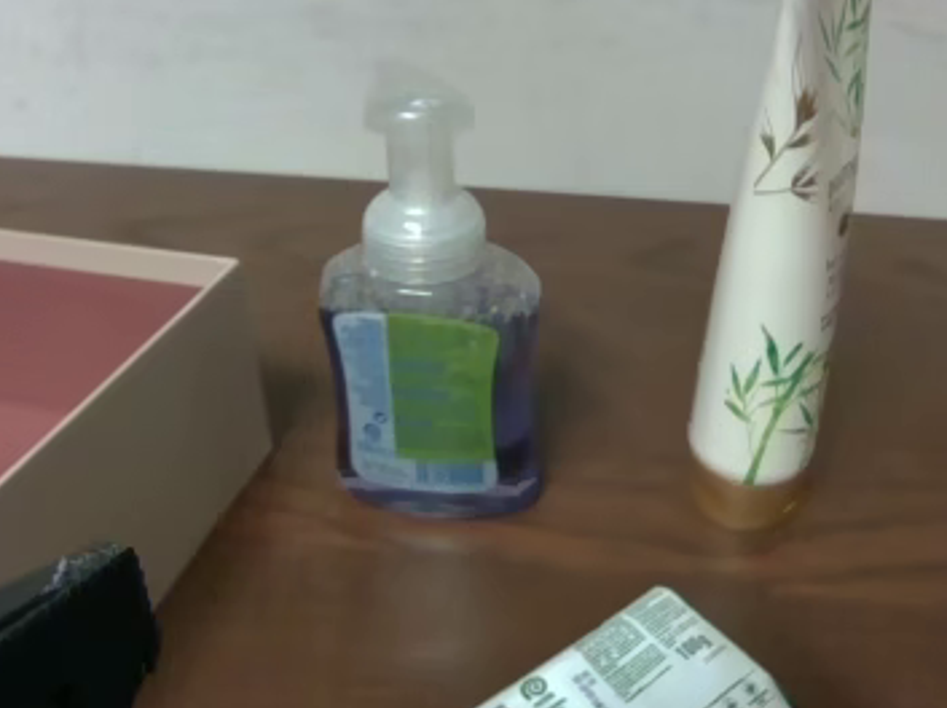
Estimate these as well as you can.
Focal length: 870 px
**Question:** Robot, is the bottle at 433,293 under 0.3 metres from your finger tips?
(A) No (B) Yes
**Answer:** (B) Yes

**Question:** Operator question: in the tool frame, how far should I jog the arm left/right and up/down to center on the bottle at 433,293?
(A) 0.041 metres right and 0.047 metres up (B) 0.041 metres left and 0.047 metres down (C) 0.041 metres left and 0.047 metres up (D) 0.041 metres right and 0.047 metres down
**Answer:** (B) 0.041 metres left and 0.047 metres down

